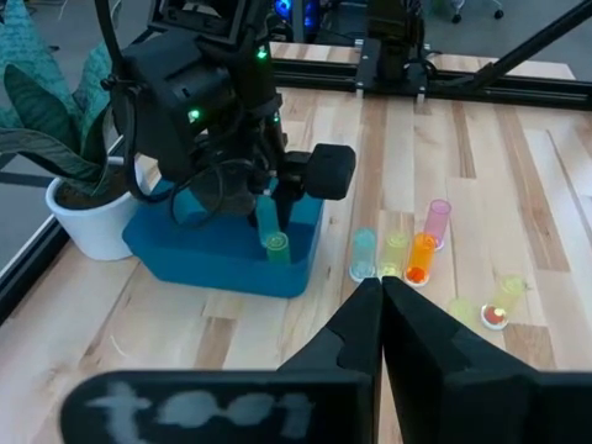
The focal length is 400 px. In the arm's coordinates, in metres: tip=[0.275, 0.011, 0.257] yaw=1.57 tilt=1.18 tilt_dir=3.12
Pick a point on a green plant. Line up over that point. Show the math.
Green plant: pixel (47, 130)
Going straight down, the gripper lands: below the picture
Gap right in the picture ≈ -0.272 m
Gap up in the picture ≈ 0.245 m
Picture right, in the arm's axes = (cos(yaw), sin(yaw)) = (cos(1.57), sin(1.57)) = (0.001, 1.000)
Picture up, in the arm's axes = (-sin(yaw), cos(yaw)) = (-1.000, 0.001)
Move = gap right × picture right + gap up × picture up = -0.272 × (0.001, 1.000) + 0.245 × (-1.000, 0.001) = (-0.245, -0.272) m
Goal = tip + move = (0.275, 0.011) + (-0.245, -0.272) = (0.030, -0.261) m
Distance to move = √((-0.245)² + (-0.272)²) = 0.366 m
Lined up before the move (within 0.02 m)? 0.366 ≥ 0.02, so no
